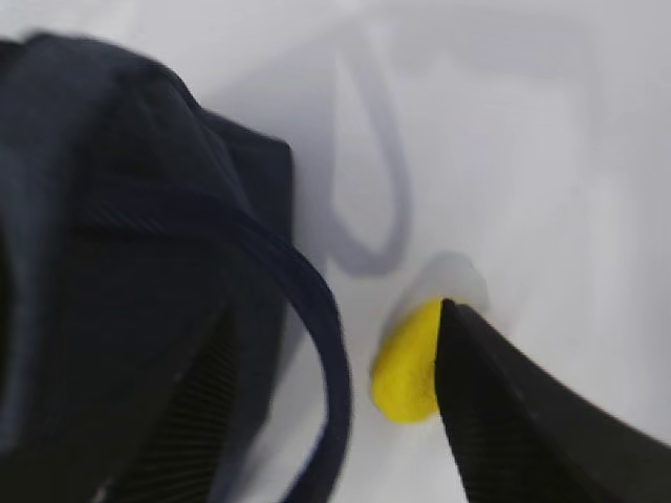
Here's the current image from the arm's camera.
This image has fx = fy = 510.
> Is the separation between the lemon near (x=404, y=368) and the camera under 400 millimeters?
yes
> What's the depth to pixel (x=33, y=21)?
429 millimeters from the camera.
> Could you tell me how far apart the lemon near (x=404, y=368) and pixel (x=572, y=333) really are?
About 95 millimeters apart.
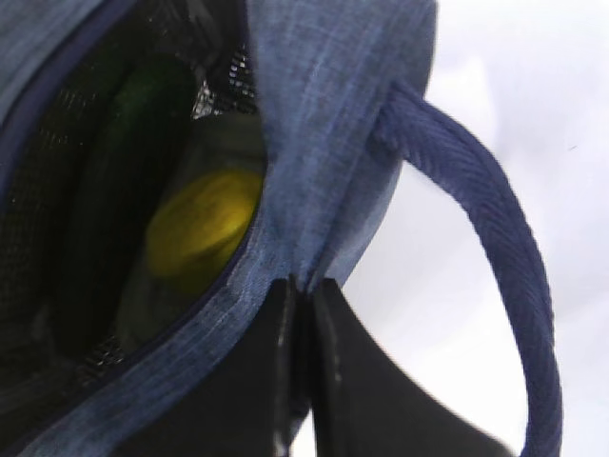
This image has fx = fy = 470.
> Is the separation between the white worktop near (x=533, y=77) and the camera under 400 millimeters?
yes
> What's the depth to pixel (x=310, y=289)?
111 millimeters from the camera.
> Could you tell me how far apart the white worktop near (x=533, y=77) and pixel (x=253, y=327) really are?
About 289 millimeters apart.
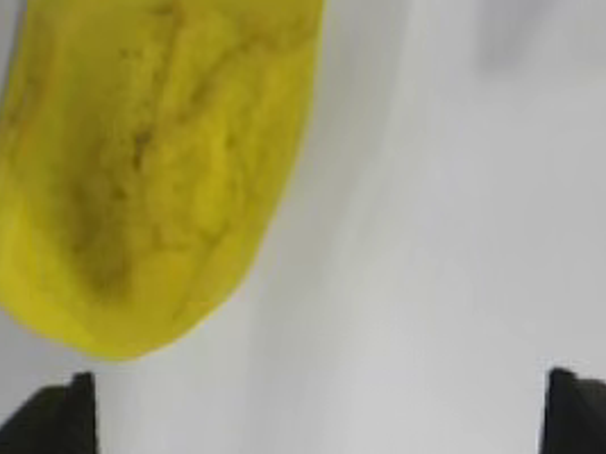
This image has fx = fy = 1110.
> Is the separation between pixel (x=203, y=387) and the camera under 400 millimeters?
yes
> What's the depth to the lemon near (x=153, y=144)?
135 millimeters from the camera.
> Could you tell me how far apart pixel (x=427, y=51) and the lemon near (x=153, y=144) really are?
About 59 millimeters apart.
